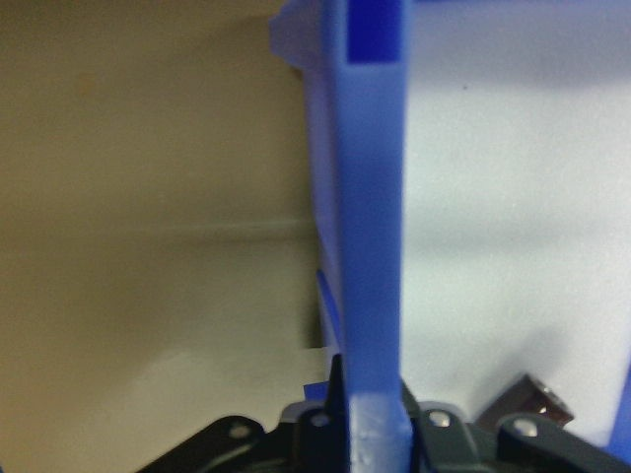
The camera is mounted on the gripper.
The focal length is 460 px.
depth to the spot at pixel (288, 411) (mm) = 119
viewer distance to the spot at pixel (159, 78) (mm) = 198
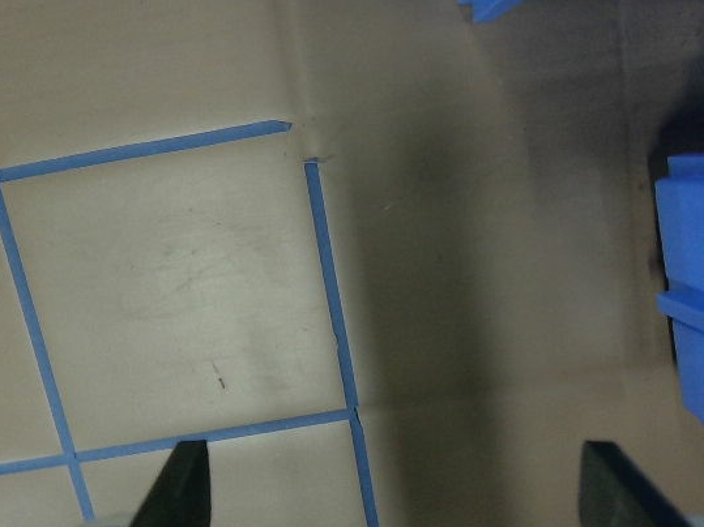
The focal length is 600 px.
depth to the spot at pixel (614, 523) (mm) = 123
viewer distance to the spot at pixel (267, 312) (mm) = 478
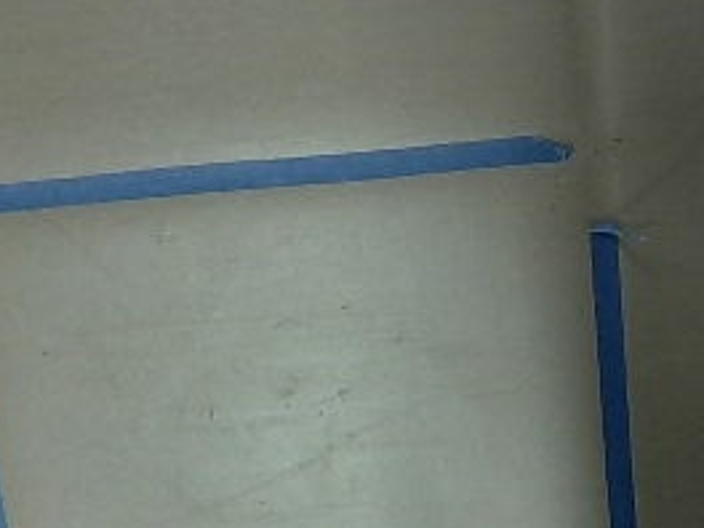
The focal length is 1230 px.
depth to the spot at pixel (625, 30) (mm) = 427
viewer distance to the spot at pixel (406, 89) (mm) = 442
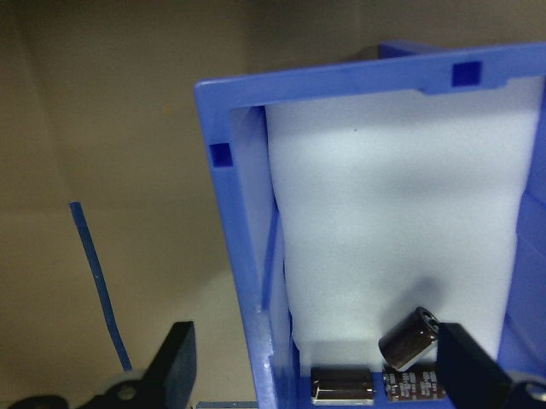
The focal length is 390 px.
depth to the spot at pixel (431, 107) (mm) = 247
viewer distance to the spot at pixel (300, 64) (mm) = 272
